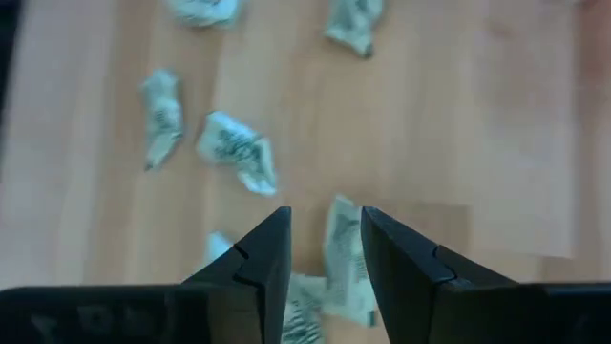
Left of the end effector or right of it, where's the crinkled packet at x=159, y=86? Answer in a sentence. To bring the tool in line with the crinkled packet at x=159, y=86, nudge it left.
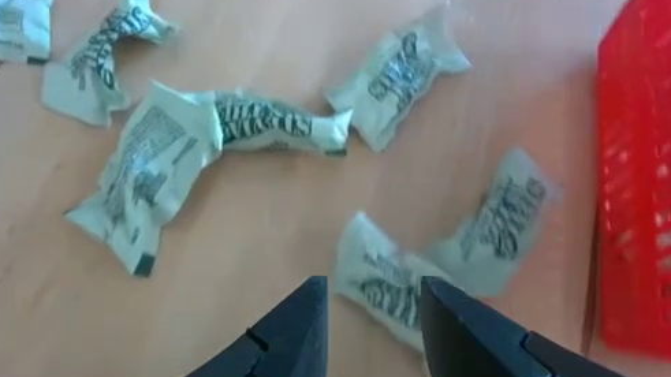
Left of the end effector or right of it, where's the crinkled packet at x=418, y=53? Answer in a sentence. To bring the tool in line with the crinkled packet at x=418, y=53, nudge it right.
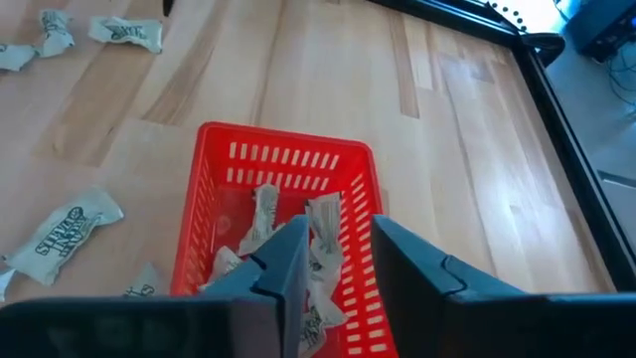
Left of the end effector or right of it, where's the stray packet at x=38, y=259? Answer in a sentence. To bring the tool in line with the stray packet at x=38, y=259, nudge it left.
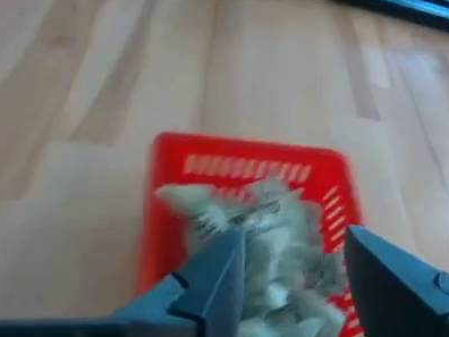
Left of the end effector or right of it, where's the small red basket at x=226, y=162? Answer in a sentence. To bring the tool in line with the small red basket at x=226, y=162, nudge it left.
